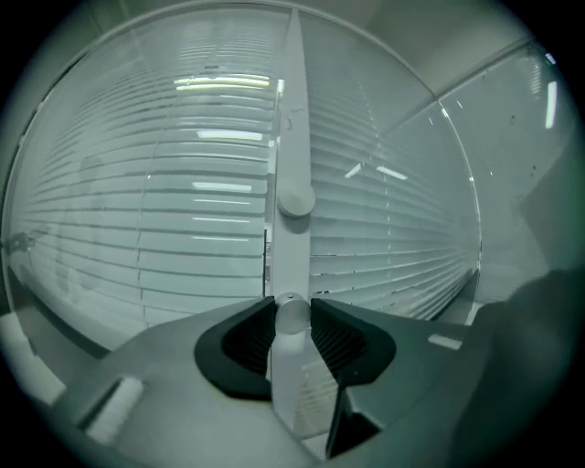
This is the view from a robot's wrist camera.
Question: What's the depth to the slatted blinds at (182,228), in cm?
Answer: Maybe 11.3 centimetres.

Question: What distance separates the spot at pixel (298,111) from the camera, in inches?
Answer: Its depth is about 4.8 inches.

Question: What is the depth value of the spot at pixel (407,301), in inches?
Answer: Approximately 7.7 inches.

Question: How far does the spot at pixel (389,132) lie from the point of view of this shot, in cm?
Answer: It's about 20.7 centimetres away.

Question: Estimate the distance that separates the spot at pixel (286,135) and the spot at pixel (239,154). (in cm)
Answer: Somewhere around 5.4 centimetres.

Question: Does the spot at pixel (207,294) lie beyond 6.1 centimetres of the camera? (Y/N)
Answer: Y

